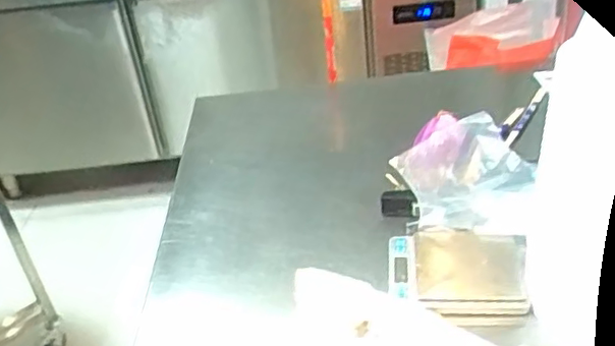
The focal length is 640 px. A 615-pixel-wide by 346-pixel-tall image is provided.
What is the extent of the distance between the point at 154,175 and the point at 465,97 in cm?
164.0

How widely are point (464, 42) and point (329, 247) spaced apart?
1.998 ft

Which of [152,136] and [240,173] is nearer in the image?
[240,173]

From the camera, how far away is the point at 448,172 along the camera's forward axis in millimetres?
726

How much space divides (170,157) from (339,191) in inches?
65.15

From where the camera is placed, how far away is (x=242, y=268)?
26.72 inches

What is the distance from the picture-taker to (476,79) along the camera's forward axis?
1060mm

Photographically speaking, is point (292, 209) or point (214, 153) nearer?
point (292, 209)

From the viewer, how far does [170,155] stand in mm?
2354

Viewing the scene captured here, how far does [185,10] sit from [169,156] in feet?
1.998

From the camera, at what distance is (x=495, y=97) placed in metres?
1.052

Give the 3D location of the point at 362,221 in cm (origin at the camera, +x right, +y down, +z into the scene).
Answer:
(6.3, 5.5, 72.6)

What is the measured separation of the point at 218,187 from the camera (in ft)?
2.794

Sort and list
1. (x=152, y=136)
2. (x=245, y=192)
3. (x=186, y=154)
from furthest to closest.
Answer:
(x=152, y=136), (x=186, y=154), (x=245, y=192)

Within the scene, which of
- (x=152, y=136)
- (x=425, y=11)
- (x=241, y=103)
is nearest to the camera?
(x=241, y=103)

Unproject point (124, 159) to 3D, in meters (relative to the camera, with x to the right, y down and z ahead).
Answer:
(-0.680, -0.051, 2.395)

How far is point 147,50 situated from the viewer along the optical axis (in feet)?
6.774

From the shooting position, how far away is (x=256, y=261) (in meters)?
0.695

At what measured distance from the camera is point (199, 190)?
0.833 metres

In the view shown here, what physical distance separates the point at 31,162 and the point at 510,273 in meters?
2.186

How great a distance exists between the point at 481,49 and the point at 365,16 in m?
0.890

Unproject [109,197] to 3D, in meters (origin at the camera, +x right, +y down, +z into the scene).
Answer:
(-0.766, 0.097, 2.490)

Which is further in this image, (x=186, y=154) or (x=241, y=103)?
(x=241, y=103)
